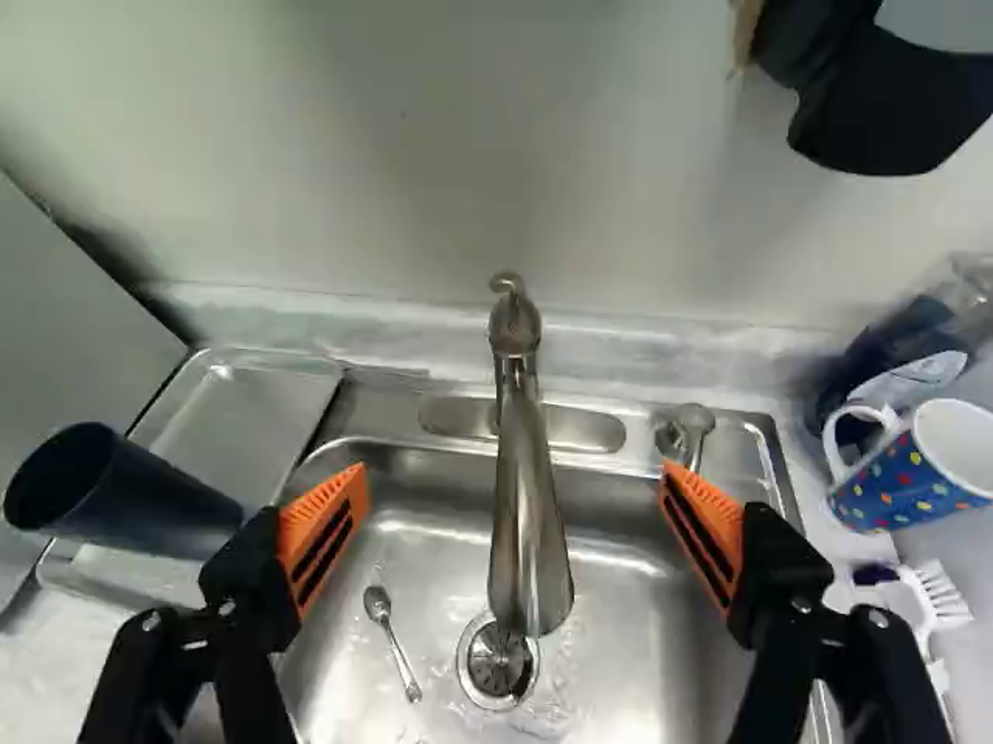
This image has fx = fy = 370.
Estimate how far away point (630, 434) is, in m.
0.457
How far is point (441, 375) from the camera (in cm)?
52.4
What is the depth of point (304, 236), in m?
0.417
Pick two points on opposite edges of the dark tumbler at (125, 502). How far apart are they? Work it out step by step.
True span ≈ 8.8 cm
Edge pixels: (117, 547), (136, 445)
Span in pixels = √((136 - 117)² + (547 - 445)²) = 104 px
